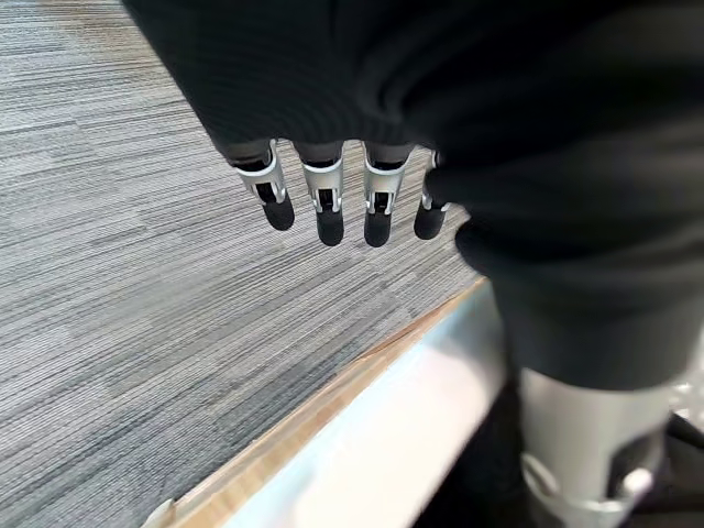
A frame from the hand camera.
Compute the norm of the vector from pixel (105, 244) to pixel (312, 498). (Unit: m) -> Approx. 0.599 metres.
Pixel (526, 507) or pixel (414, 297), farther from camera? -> Pixel (414, 297).
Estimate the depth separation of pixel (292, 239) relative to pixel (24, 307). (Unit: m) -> Approx. 0.216 metres.
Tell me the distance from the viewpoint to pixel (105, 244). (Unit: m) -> Approx. 0.527 metres.
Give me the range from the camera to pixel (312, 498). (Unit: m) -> Approx. 0.076 metres.
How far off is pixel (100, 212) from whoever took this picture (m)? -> Approx. 0.544 metres.
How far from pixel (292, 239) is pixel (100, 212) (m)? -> Approx. 0.307 metres.
